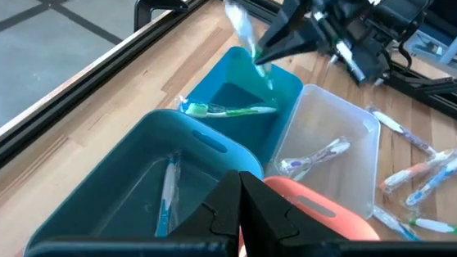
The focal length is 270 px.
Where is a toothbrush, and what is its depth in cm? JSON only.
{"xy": [384, 216], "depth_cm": 37.2}
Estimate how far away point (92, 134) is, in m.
0.347
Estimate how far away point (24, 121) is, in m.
0.316
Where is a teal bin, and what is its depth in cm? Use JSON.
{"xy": [109, 209], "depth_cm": 29.0}
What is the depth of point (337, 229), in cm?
29.3
